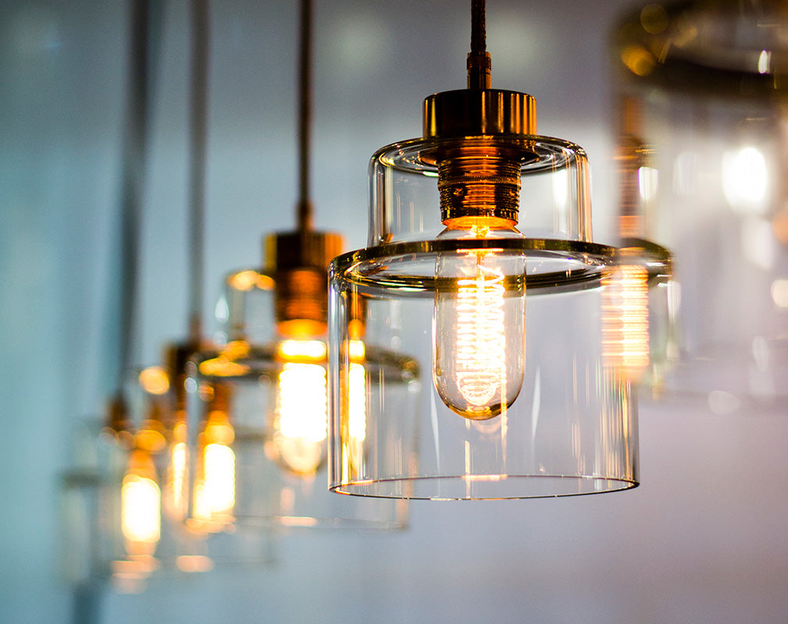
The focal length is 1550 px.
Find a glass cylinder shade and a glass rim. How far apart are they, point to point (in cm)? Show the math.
Glass cylinder shade: pixel (477, 344), depth ~ 75.2 cm
Glass rim: pixel (463, 476), depth ~ 76.8 cm
Offset in the image plane ~ 6.6 cm
Depth offset = 76.8 - 75.2 = 1.6 cm
Total distance = sqrt(offset in the image plane**2 + depth offset**2) = sqrt(6.6**2 + 1.6**2) = 6.8 cm
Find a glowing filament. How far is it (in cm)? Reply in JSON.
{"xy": [479, 337], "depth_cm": 75.3}
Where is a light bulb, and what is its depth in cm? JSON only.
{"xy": [478, 321], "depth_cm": 75.5}
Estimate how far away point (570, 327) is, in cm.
77.0
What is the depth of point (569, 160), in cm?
77.3
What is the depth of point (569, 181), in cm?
76.8
